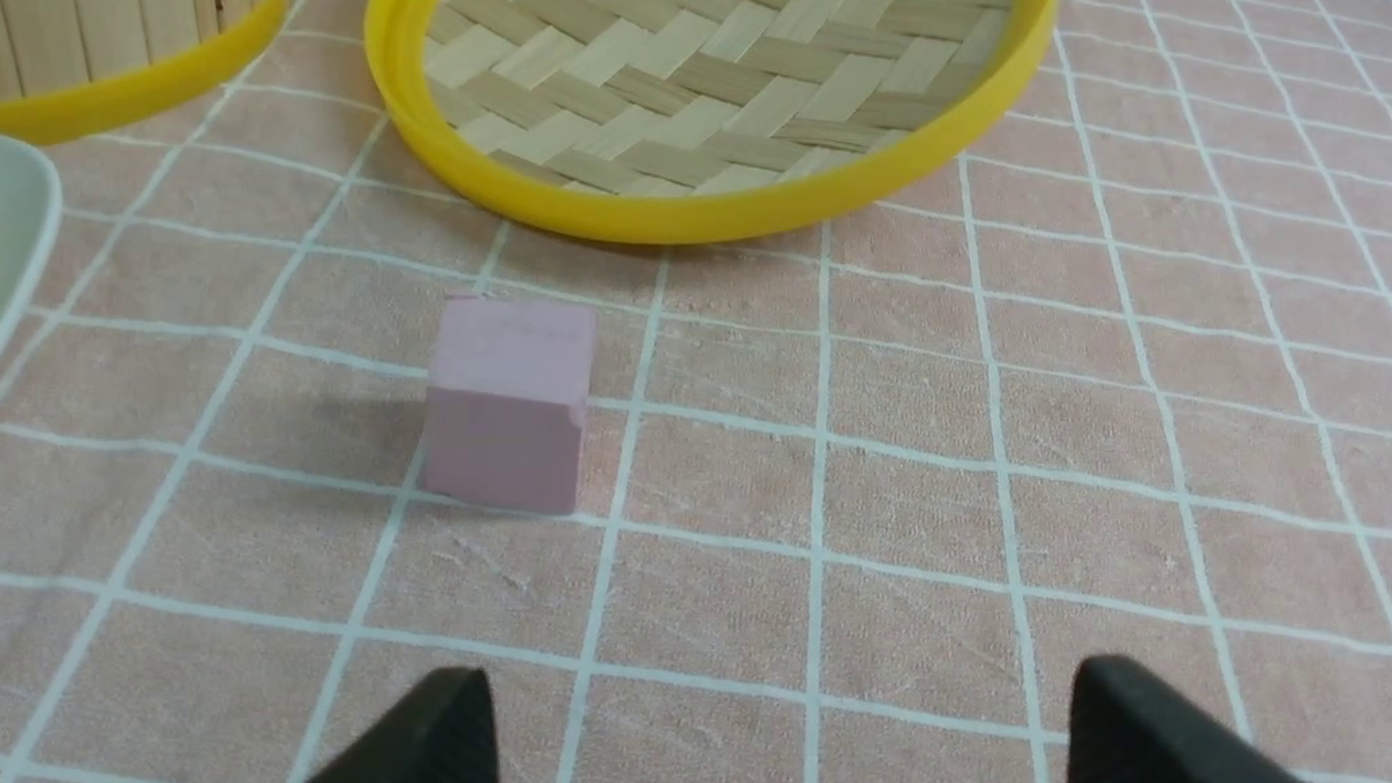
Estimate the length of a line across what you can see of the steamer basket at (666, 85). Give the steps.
Physical span ≈ 20.0 cm
Opposite edges: (379, 86), (1024, 86)
Span in pixels = 1024 - 379 = 645 px
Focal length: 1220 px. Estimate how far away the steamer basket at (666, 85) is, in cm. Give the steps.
Distance from the camera = focal length × physical span / span in pixels = 1220 × 20.0 / 645 = 37.8 cm
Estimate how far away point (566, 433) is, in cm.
26.9
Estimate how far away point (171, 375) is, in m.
0.300
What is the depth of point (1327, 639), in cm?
29.4
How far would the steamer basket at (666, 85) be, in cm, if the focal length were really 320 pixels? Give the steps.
Distance from the camera = focal length × physical span / span in pixels = 320 × 20.0 / 645 = 9.9 cm
